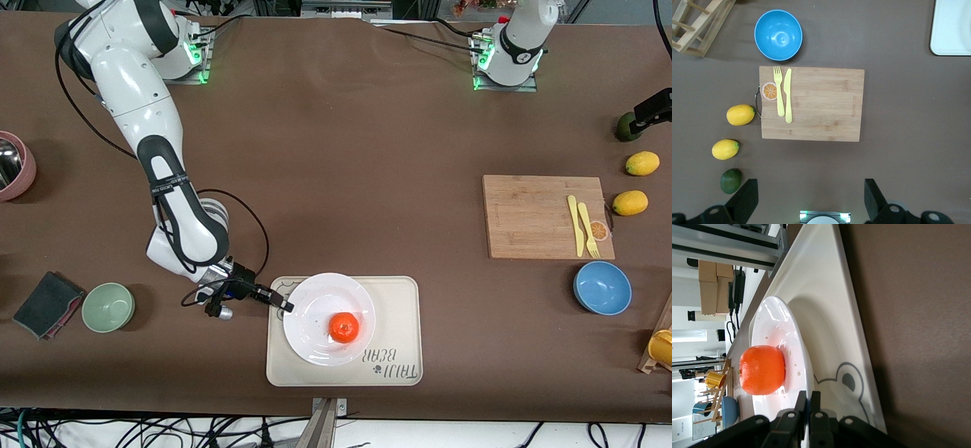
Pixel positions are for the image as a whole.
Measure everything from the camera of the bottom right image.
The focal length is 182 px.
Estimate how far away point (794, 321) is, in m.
0.17
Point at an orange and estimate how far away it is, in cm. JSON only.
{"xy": [762, 369], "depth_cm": 23.0}
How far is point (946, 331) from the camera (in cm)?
9.3
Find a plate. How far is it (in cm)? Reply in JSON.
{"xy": [772, 323], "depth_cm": 25.1}
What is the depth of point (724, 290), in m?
0.81
